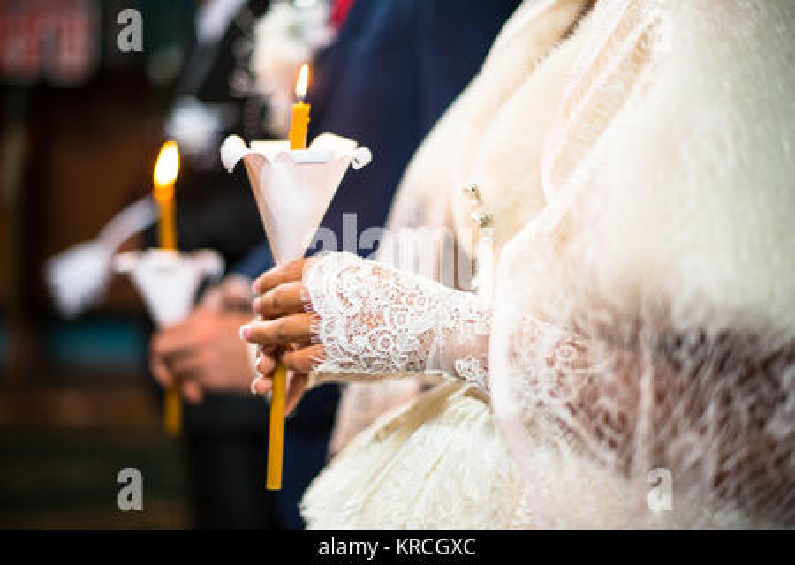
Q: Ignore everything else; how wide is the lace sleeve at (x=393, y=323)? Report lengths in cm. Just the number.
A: 7.4
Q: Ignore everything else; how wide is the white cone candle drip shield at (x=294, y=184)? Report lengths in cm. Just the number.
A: 8.3
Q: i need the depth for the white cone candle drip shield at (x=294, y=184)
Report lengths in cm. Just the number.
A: 87.0
